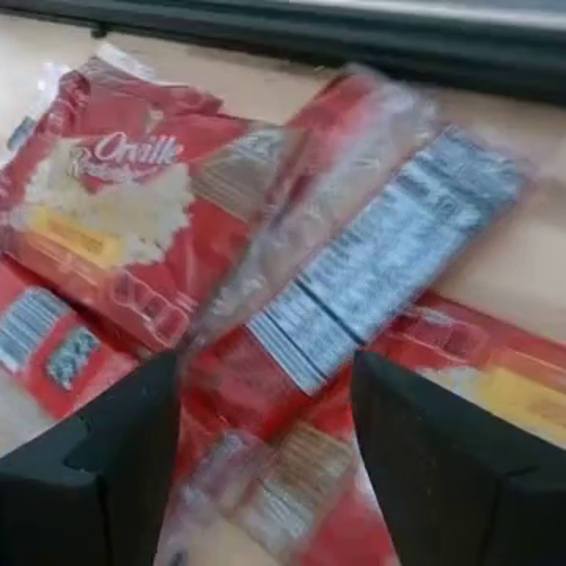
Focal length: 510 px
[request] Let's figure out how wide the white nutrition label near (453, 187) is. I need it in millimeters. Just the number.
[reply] 37
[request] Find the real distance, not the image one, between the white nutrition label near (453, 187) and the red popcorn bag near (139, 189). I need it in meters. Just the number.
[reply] 0.129
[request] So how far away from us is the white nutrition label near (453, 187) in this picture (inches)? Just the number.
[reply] 7.2
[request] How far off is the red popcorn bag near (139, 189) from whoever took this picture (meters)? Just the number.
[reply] 0.229
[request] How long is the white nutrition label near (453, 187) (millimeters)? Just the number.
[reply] 110
